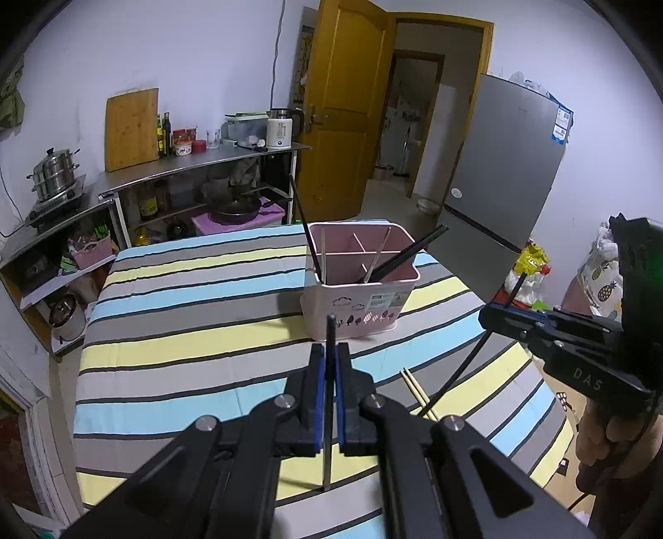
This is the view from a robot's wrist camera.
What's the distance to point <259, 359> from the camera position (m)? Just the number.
0.33
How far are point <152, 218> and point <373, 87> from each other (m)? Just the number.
1.81
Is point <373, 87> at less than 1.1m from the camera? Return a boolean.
false
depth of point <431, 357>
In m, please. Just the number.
0.36
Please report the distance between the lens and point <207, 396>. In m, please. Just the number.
0.27
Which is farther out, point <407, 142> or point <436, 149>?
point <407, 142>
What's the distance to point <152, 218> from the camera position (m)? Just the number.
1.17
